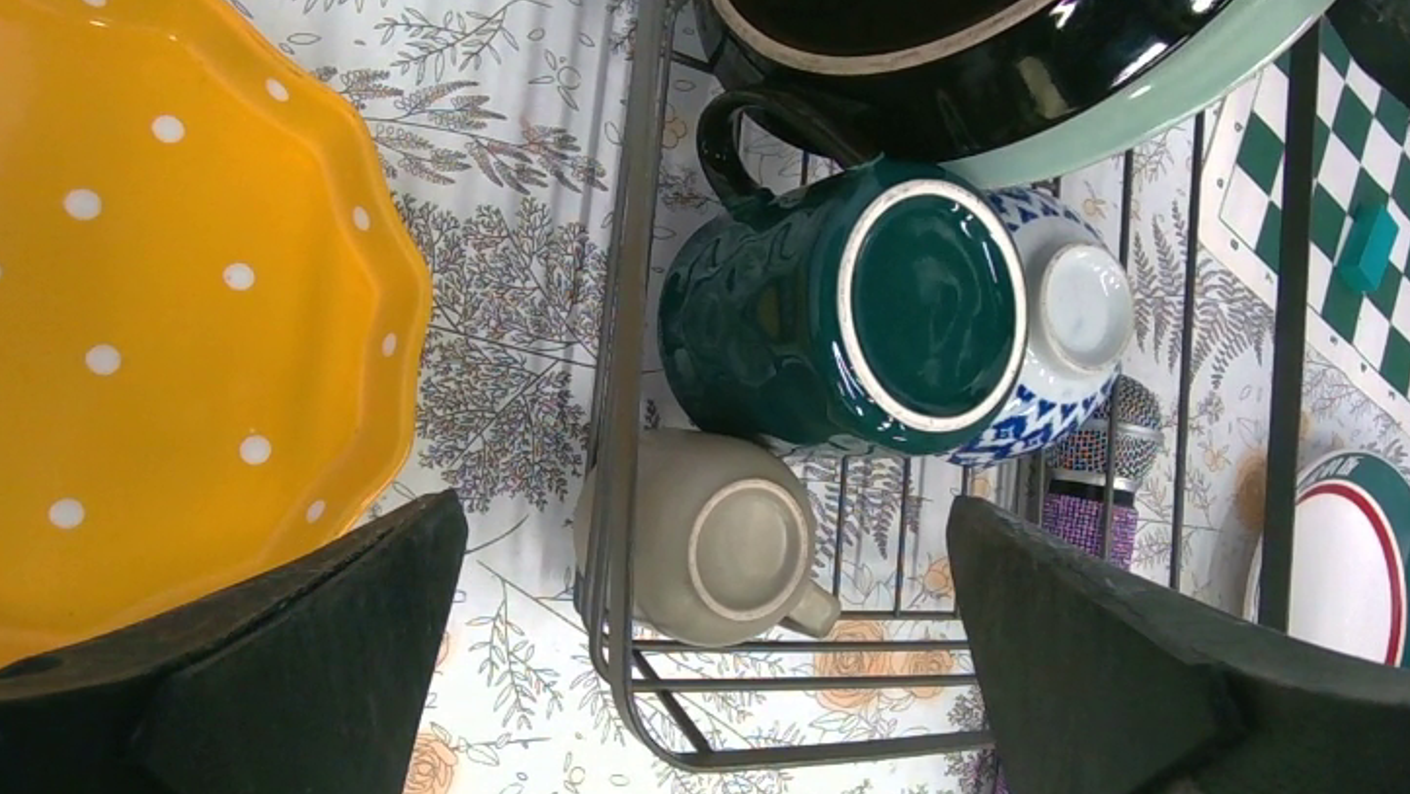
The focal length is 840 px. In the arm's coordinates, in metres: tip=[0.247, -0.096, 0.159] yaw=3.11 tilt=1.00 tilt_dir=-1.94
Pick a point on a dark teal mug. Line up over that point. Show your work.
Dark teal mug: pixel (816, 303)
Spot straight below the gripper: (499, 479)
Offset right in the image ≈ 0.055 m
Offset up in the image ≈ 0.048 m
Image right, in the arm's axes = (cos(yaw), sin(yaw)) = (cos(3.11), sin(3.11)) = (-1.000, 0.032)
Image up, in the arm's axes = (-sin(yaw), cos(yaw)) = (-0.032, -1.000)
Move = offset right × image right + offset up × image up = 0.055 × (-1.000, 0.032) + 0.048 × (-0.032, -1.000) = (-0.057, -0.046) m
New position = tip + move = (0.247, -0.096) + (-0.057, -0.046) = (0.190, -0.142) m
Length of the move = √((-0.057)² + (-0.046)²) = 0.073 m
Lined up to begin with (within 0.02 m)? 0.073 ≥ 0.02, so no
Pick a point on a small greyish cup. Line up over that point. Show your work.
Small greyish cup: pixel (718, 547)
Spot straight below the gripper: (499, 479)
Offset right in the image ≈ 0.043 m
Offset up in the image ≈ -0.017 m
Image right, in the arm's axes = (cos(yaw), sin(yaw)) = (cos(3.11), sin(3.11)) = (-1.000, 0.032)
Image up, in the arm's axes = (-sin(yaw), cos(yaw)) = (-0.032, -1.000)
Move = offset right × image right + offset up × image up = 0.043 × (-1.000, 0.032) + (-0.017) × (-0.032, -1.000) = (-0.042, 0.018) m
New position = tip + move = (0.247, -0.096) + (-0.042, 0.018) = (0.205, -0.078) m
Length of the move = √((-0.042)² + 0.018²) = 0.046 m
Lined up to begin with (within 0.02 m)? 0.046 ≥ 0.02, so no
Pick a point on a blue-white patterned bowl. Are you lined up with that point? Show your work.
Blue-white patterned bowl: pixel (1059, 342)
Spot straight below the gripper: (499, 479)
Offset right in the image ≈ 0.179 m
Offset up in the image ≈ 0.049 m
Image right, in the arm's axes = (cos(yaw), sin(yaw)) = (cos(3.11), sin(3.11)) = (-1.000, 0.032)
Image up, in the arm's axes = (-sin(yaw), cos(yaw)) = (-0.032, -1.000)
Move = offset right × image right + offset up × image up = 0.179 × (-1.000, 0.032) + 0.049 × (-0.032, -1.000) = (-0.181, -0.043) m
New position = tip + move = (0.247, -0.096) + (-0.181, -0.043) = (0.066, -0.139) m
Length of the move = √((-0.181)² + (-0.043)²) = 0.186 m
Lined up (within 0.02 m)? 0.186 ≥ 0.02, so no
